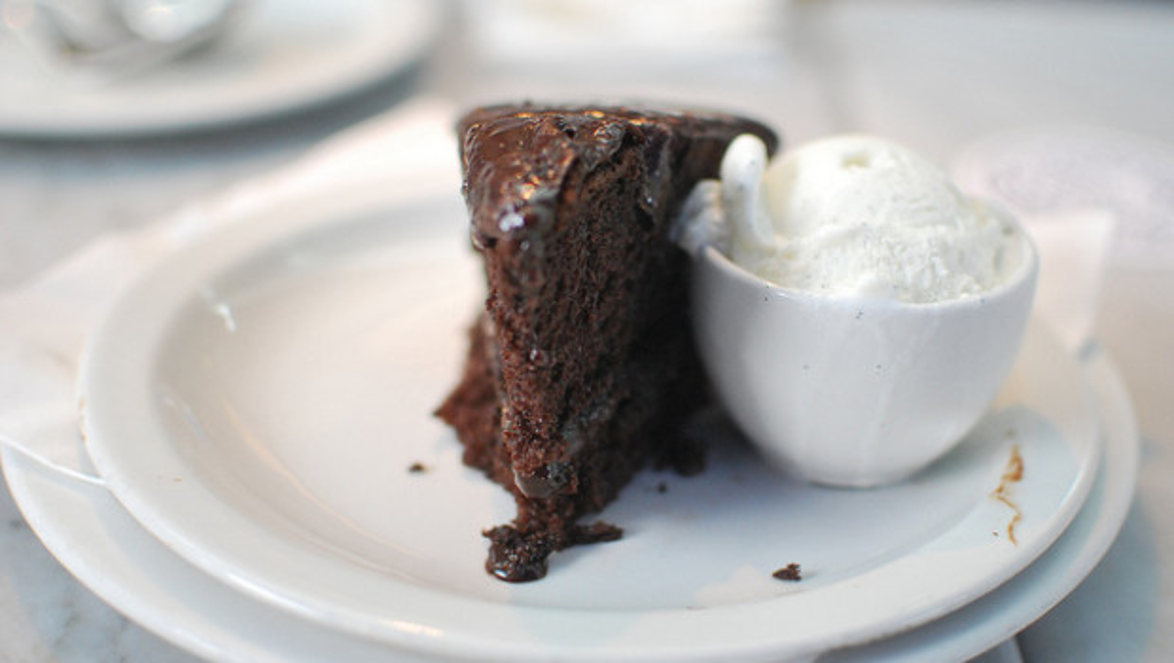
I need the length of the white dessert bowl @ (856, 368). In m, please.
Roughly 0.069 m.
Tell me the distance from the viewpoint to the white dessert bowl @ (856, 368). In m, please.
Looks like 0.299 m.
How far off is the chocolate cake slice @ (578, 311) from the white dessert bowl @ (856, 368)? In m, please.
That's roughly 0.063 m.
